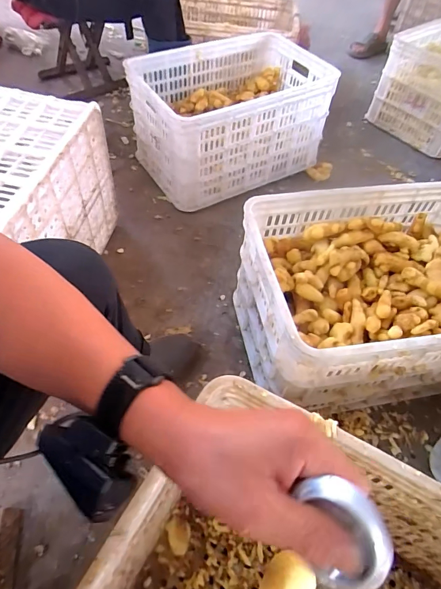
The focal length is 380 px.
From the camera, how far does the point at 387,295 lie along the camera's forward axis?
0.734 meters

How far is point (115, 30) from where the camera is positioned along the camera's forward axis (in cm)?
177.5

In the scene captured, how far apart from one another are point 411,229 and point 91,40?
1.341 metres

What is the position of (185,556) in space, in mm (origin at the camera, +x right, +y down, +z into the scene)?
(-57, 424, 623)

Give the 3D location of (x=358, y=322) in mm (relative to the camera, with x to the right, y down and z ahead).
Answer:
(257, 52, 717)

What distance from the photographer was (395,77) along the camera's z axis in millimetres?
1388

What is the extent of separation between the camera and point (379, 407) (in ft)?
2.616

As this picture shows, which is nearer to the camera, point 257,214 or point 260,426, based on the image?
point 260,426

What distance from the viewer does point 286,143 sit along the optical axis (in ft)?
3.786

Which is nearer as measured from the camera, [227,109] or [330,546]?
[330,546]

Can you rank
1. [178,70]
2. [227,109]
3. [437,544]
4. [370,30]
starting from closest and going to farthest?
[437,544] < [227,109] < [178,70] < [370,30]

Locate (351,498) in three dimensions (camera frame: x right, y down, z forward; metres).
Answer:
(0.071, 0.111, 0.209)

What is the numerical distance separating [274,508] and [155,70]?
47.43 inches

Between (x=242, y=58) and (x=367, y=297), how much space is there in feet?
3.060

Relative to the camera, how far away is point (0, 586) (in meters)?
0.580

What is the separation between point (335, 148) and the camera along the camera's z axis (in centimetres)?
138.4

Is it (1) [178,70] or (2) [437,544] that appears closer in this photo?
(2) [437,544]

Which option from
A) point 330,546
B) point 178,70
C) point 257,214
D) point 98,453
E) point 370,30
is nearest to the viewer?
point 330,546

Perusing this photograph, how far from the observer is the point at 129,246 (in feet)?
3.385

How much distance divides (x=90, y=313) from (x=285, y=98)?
934mm

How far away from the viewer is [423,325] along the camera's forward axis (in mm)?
678

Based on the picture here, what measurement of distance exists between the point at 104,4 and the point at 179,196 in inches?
24.73

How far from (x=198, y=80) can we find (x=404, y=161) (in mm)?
750
